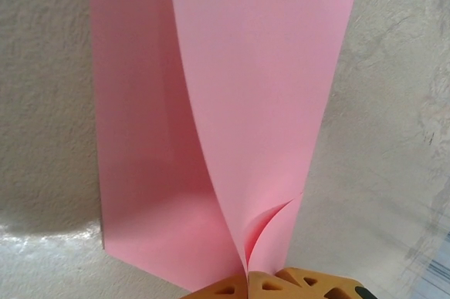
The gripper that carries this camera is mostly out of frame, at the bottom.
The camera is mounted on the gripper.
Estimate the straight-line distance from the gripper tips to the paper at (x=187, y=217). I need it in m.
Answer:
0.03 metres
